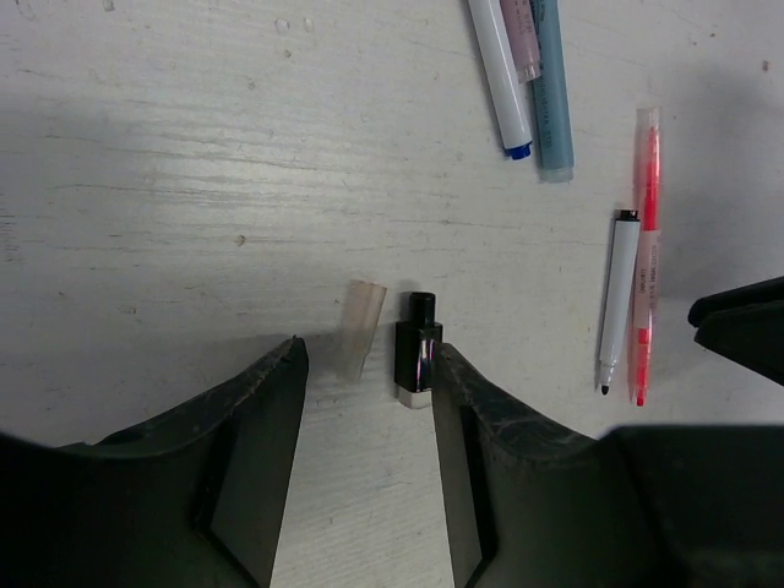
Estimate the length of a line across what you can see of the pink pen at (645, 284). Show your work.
Actual span ≈ 14.6 cm
Opposite edges: (642, 404), (650, 109)
Apparent span = sqrt((650 - 642)^2 + (404 - 109)^2) = 295 px
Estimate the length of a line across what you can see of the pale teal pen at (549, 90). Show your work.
Actual span ≈ 1.1 cm
Opposite edges: (534, 92), (565, 89)
Apparent span = sqrt((565 - 534)^2 + (92 - 89)^2) = 31 px
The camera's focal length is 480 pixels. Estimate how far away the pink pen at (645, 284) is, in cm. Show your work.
Distance = focal length * actual span / apparent span = 480 * 14.6 / 295 = 23.8 cm
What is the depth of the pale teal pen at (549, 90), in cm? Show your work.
Distance = focal length * actual span / apparent span = 480 * 1.1 / 31 = 17.0 cm
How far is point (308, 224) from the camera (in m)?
0.147
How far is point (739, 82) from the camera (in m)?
0.245
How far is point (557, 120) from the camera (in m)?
0.176
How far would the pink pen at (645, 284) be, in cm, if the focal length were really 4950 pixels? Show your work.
Distance = focal length * actual span / apparent span = 4950 * 14.6 / 295 = 245.0 cm
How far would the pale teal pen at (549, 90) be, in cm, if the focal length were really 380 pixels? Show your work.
Distance = focal length * actual span / apparent span = 380 * 1.1 / 31 = 13.5 cm
